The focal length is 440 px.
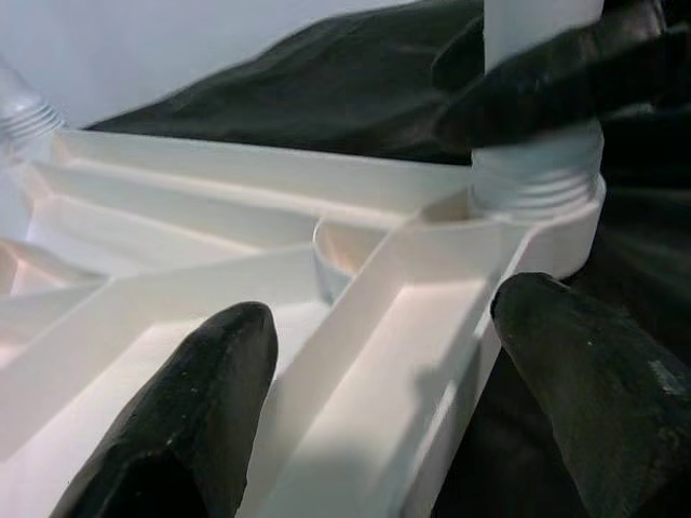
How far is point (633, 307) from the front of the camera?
0.490 feet

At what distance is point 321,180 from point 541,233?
0.346 feet

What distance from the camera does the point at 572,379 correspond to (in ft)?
0.240

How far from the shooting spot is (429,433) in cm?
10.7

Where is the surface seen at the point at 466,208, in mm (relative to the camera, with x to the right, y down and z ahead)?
(47, -20, 177)

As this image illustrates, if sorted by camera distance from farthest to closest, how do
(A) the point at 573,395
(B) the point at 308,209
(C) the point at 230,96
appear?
(C) the point at 230,96 > (B) the point at 308,209 > (A) the point at 573,395

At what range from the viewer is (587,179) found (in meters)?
0.146

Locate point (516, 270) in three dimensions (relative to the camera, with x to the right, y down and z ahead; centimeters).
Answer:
(5.4, 0.4, 14.2)

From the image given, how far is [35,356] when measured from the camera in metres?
0.163

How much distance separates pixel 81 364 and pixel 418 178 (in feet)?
0.511

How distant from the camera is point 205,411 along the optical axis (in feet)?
0.205

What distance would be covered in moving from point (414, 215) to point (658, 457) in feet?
0.463

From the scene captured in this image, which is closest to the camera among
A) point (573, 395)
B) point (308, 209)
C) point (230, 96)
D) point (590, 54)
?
point (573, 395)

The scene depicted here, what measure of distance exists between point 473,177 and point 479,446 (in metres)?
0.094

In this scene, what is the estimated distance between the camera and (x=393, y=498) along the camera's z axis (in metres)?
0.098

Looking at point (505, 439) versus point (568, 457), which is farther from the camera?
point (505, 439)

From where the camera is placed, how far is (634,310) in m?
0.148

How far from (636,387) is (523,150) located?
0.312 feet

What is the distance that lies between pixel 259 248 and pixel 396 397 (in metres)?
0.108

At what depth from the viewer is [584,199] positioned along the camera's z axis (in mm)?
149

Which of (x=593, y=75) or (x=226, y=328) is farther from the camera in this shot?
(x=593, y=75)

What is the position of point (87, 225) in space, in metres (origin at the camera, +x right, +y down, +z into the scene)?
(-0.156, -0.020, 0.256)

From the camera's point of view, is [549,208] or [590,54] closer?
[590,54]
